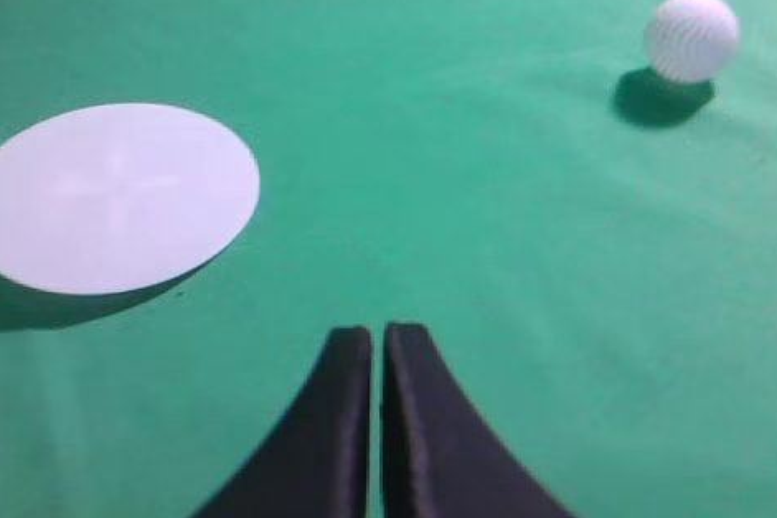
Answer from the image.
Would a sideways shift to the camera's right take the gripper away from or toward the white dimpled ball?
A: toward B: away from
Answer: A: toward
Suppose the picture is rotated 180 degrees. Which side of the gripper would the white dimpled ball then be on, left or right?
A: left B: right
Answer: A: left
